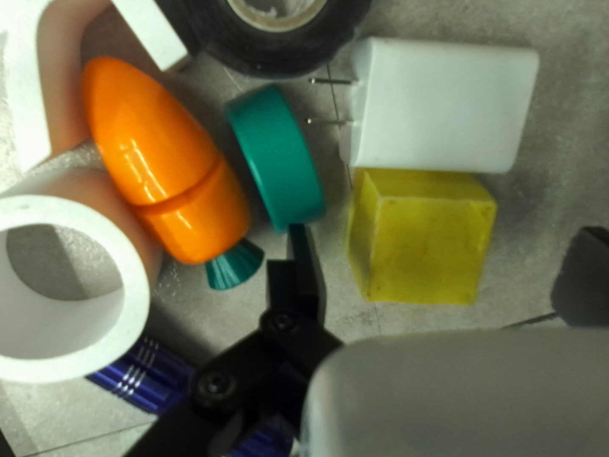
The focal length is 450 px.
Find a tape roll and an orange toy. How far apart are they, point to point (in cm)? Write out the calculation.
Tape roll: at (259, 113), depth ≈ 14.3 cm
Orange toy: at (166, 164), depth ≈ 13.2 cm
Offset across the image ≈ 3.3 cm
Depth offset = 14.3 - 13.2 = 1.1 cm
Distance = sqrt(offset across the image^2 + depth offset^2) = sqrt(3.3^2 + 1.1^2) = 3.5 cm
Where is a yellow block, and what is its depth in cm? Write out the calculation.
Position in the image: (423, 211)
Edge pixels: (416, 302), (424, 171)
Apparent span = sqrt((424 - 416)^2 + (302 - 171)^2) = 131 px
Actual span ≈ 4.5 cm
Distance = focal length * actual span / apparent span = 450 * 4.5 / 131 = 15.5 cm
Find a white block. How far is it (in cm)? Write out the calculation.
Position in the image: (443, 92)
Edge pixels: (352, 101), (526, 113)
Apparent span = sqrt((526 - 352)^2 + (113 - 101)^2) = 174 px
Actual span ≈ 5.4 cm
Distance = focal length * actual span / apparent span = 450 * 5.4 / 174 = 14.0 cm
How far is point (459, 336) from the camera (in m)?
0.082
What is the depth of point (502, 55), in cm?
13.6
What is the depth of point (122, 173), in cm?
13.5
